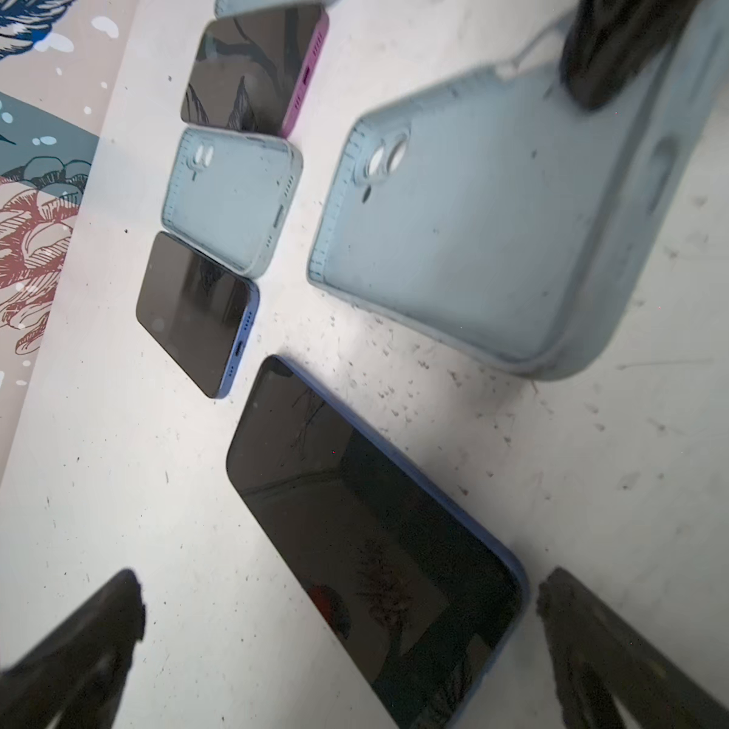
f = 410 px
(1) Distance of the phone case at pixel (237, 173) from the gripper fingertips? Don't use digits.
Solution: Twenty-five centimetres.
